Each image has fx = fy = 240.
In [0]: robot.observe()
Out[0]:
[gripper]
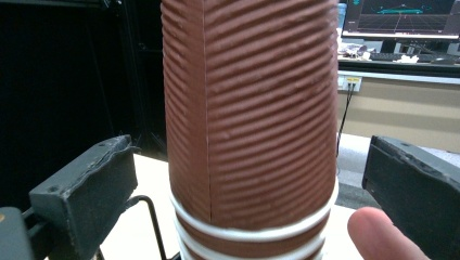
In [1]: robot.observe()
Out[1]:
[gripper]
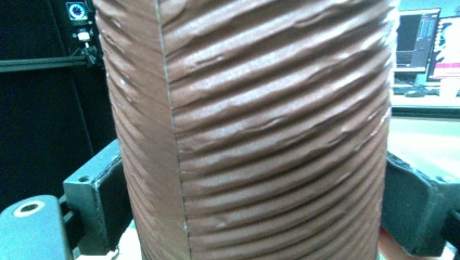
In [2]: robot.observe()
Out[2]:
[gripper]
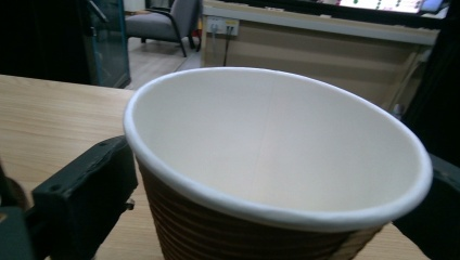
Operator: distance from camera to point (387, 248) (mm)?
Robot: About 163mm.
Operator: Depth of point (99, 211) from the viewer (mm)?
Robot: That's 67mm.
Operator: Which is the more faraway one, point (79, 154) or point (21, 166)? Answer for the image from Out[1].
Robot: Point (79, 154) is farther.
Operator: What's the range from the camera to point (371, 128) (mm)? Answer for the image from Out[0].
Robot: That's 1330mm.
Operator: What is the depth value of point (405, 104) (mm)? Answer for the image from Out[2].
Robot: 1423mm from the camera.
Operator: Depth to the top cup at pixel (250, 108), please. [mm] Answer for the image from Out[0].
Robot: Close to 76mm.
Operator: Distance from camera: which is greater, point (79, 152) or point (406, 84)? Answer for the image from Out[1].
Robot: Point (406, 84), it's more distant.
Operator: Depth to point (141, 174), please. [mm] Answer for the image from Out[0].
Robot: Approximately 510mm.
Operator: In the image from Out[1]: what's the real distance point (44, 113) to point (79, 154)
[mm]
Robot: That's roughly 244mm.
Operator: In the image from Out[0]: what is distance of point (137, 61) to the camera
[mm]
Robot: About 1238mm from the camera.
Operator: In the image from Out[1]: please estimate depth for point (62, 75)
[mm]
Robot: Looks like 1030mm.
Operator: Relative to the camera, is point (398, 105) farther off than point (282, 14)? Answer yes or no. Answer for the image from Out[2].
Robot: Yes
